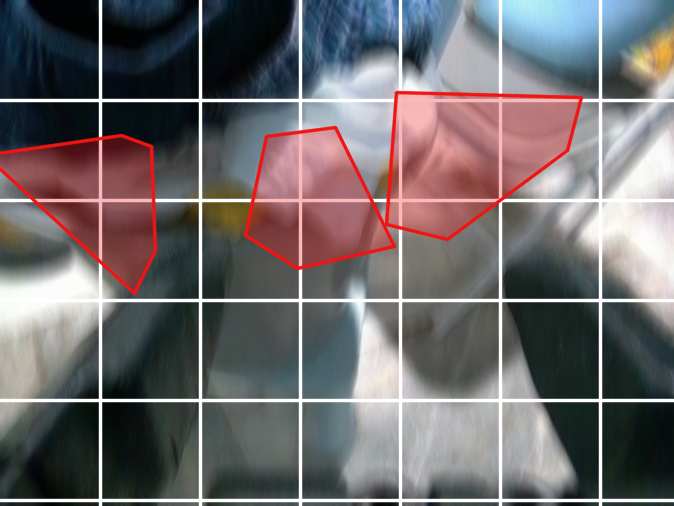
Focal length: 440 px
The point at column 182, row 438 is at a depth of 8 cm.
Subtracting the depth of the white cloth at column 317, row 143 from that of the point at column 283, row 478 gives -14 cm.
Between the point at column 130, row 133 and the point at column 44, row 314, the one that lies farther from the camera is the point at column 44, row 314.
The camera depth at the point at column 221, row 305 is 10 cm.
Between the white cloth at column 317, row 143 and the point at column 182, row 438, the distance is 14 cm.
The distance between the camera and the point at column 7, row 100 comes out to 17 cm.
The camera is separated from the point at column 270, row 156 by 20 cm.
